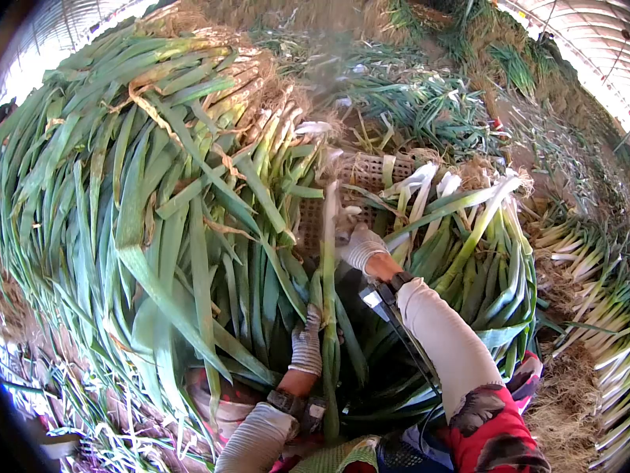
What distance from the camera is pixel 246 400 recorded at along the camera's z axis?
12.97 inches

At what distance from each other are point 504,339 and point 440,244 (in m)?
0.27

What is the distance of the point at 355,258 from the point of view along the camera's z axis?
440mm

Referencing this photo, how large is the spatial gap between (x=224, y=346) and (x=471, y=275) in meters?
0.52

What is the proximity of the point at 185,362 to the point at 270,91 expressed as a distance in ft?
2.33

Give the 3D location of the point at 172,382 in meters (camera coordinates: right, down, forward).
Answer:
(-0.224, 0.221, 0.273)

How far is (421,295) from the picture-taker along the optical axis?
13.52 inches

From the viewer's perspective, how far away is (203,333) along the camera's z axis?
31.2 centimetres

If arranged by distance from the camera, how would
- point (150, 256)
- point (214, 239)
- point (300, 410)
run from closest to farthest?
point (150, 256) → point (300, 410) → point (214, 239)

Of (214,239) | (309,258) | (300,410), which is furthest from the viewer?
(309,258)

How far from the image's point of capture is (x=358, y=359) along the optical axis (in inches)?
17.00

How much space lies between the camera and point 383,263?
0.41m

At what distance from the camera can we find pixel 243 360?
344 mm

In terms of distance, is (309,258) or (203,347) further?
(309,258)

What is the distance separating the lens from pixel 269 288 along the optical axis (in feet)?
1.43

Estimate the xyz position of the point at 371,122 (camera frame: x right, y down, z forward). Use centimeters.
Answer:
(28.6, -59.8, 114.8)

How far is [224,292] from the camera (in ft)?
1.29

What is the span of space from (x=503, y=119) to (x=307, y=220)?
179.3cm

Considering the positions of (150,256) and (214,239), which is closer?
(150,256)

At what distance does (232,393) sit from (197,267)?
0.21 metres

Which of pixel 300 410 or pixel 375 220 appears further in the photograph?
pixel 375 220

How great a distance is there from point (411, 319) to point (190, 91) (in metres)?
0.49

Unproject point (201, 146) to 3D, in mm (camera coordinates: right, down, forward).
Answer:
(-228, -174, 419)
